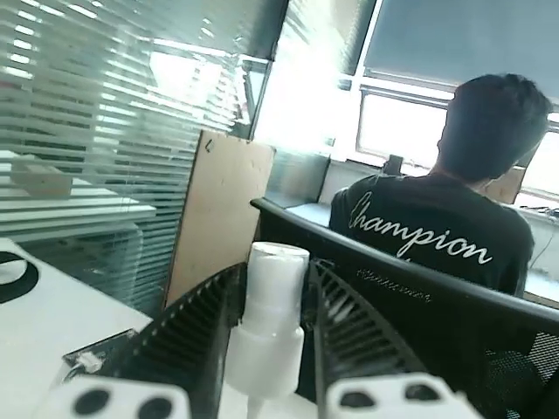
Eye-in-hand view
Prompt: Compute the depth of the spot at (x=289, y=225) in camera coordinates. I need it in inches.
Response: roughly 22.1in

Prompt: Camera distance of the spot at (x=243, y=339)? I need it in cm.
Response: roughly 13.6cm

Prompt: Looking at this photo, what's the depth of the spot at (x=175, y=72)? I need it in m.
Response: roughly 1.210m

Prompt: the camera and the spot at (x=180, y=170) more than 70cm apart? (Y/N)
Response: Y

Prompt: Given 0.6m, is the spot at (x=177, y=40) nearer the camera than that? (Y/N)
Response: N

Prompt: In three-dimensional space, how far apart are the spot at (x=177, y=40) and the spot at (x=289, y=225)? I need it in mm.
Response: roughly 867mm

